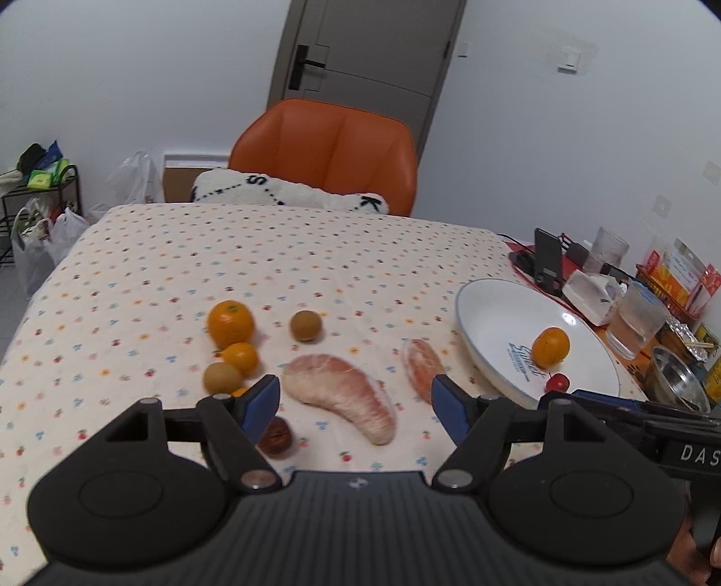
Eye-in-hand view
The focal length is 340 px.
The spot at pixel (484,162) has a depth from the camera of 130.9 cm.
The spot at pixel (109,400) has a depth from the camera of 17.8 cm.
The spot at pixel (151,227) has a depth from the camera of 37.0 cm.
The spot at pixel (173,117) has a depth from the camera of 125.4 cm.
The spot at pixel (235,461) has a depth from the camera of 6.6 cm.
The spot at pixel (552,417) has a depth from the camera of 8.1 cm.
